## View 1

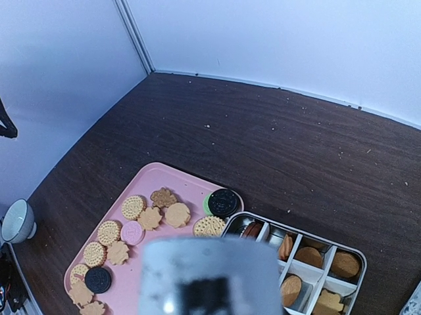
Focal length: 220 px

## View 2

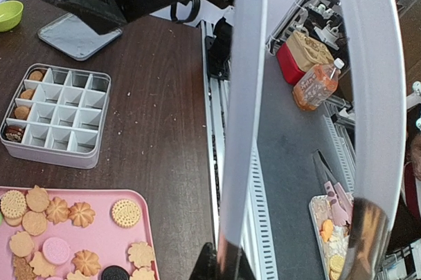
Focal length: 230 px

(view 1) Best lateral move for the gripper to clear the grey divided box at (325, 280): left.
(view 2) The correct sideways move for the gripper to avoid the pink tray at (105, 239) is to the right.
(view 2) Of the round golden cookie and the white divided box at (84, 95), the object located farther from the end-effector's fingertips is the white divided box.
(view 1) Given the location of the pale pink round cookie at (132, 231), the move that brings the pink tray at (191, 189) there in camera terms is 97 mm to the left, 68 mm down and 37 mm back.
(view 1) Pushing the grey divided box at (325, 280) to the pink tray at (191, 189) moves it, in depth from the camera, farther
